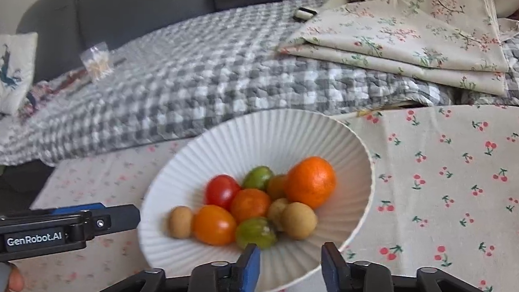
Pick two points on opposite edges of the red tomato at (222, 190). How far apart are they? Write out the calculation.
Physical span ≈ 3.0 cm
Opposite edges: (205, 187), (236, 194)
Span in pixels = sqrt((236 - 205)^2 + (194 - 187)^2) = 32 px
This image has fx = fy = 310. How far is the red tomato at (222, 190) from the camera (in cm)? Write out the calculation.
Distance from the camera = focal length * physical span / span in pixels = 310 * 3.0 / 32 = 29.1 cm
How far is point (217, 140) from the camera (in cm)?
33.2
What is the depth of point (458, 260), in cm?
20.5
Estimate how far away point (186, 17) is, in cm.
79.8
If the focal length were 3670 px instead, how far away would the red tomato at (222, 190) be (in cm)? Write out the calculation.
Distance from the camera = focal length * physical span / span in pixels = 3670 * 3.0 / 32 = 344.1 cm
